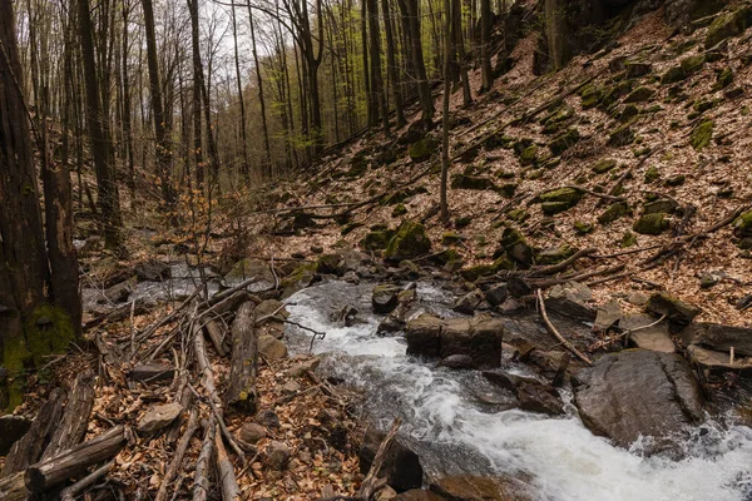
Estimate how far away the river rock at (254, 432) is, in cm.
433.2
